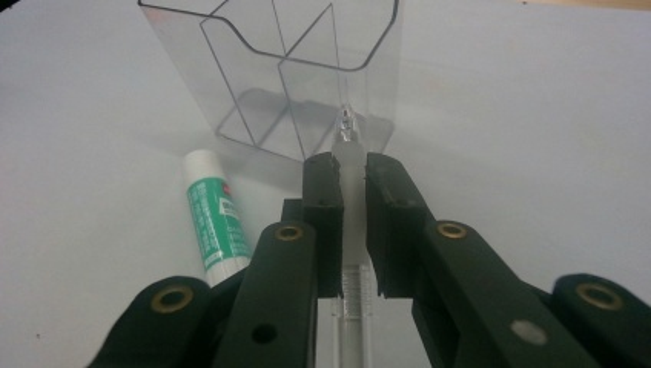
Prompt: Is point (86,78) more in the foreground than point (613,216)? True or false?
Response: false

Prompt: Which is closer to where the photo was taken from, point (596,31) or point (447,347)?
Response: point (447,347)

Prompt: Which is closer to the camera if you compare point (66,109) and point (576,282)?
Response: point (576,282)

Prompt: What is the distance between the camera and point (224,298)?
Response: 66 millimeters

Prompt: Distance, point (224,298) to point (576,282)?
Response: 66 millimeters

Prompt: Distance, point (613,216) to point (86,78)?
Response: 431 millimeters

